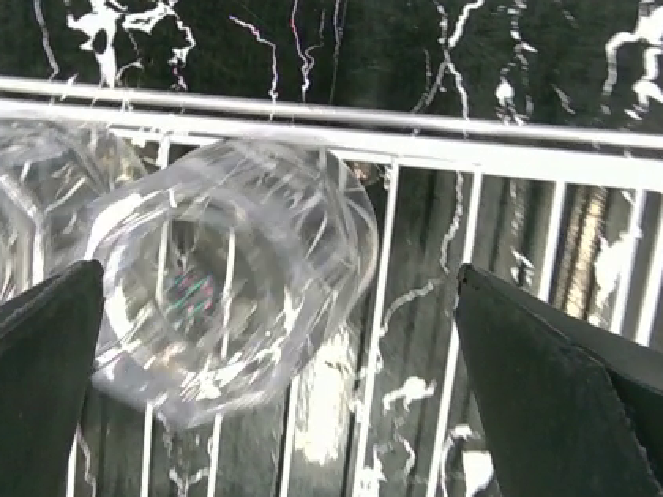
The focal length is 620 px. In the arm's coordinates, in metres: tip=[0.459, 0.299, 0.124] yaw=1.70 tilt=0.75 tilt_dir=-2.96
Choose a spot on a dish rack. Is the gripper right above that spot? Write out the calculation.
Dish rack: at (640, 175)
Where the gripper would land: (293, 217)
Error right in the image ≈ 0.141 m
Error up in the image ≈ 0.016 m
Image right, in the arm's axes = (cos(yaw), sin(yaw)) = (cos(1.70), sin(1.70)) = (-0.129, 0.992)
Image up, in the arm's axes = (-sin(yaw), cos(yaw)) = (-0.992, -0.129)
Move = error right × image right + error up × image up = 0.141 × (-0.129, 0.992) + 0.016 × (-0.992, -0.129) = (-0.034, 0.138) m
New position = tip + move = (0.459, 0.299) + (-0.034, 0.138) = (0.425, 0.437) m
Length of the move = √((-0.034)² + 0.138²) = 0.142 m
Lined up (within 0.02 m)? 0.142 ≥ 0.02, so no
